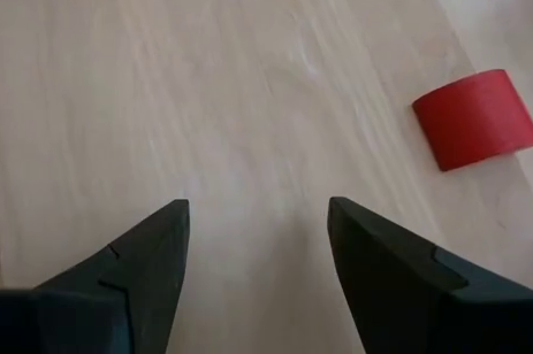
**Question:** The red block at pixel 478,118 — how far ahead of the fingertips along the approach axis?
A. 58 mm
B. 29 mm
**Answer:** B.

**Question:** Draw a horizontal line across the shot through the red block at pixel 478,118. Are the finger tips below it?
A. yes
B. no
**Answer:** A.

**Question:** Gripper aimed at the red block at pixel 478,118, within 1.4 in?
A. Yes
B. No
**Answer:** B.

